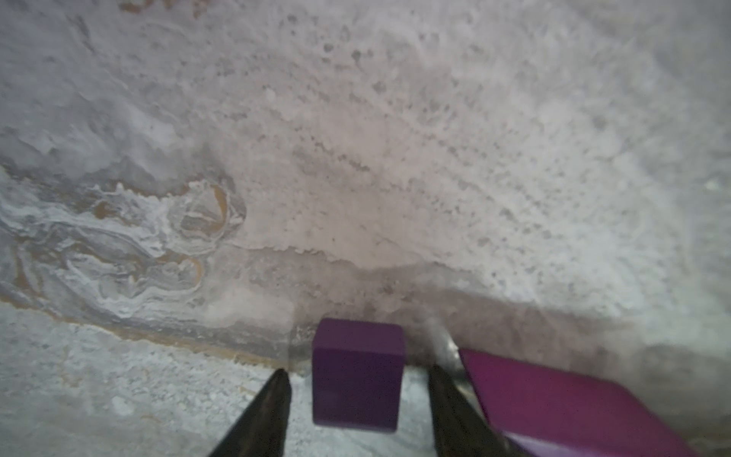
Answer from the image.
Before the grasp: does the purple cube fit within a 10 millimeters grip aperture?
No.
